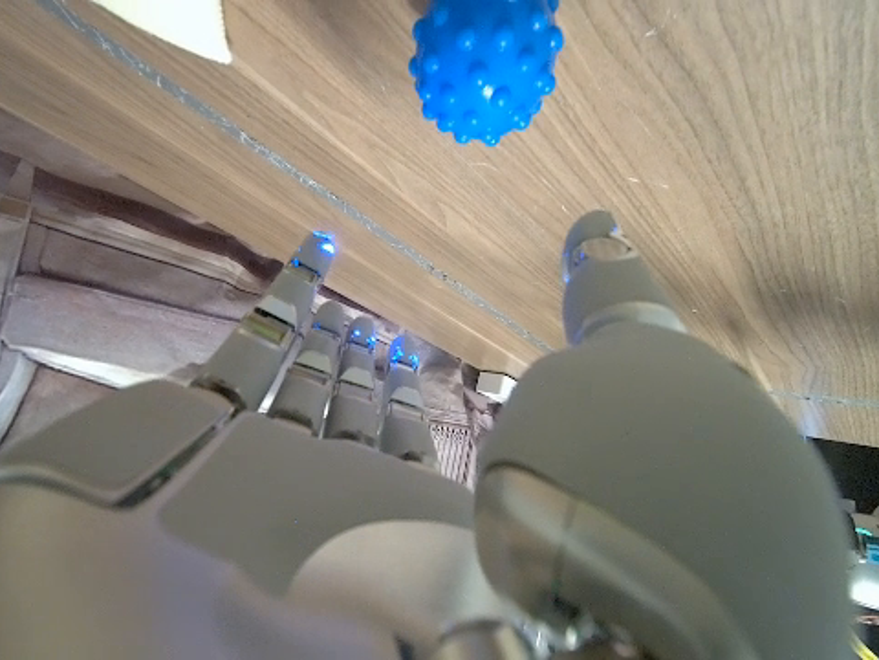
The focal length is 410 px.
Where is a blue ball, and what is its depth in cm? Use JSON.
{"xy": [489, 43], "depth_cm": 14.4}
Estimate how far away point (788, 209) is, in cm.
23.5
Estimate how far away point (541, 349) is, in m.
0.629
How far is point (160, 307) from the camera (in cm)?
50.7
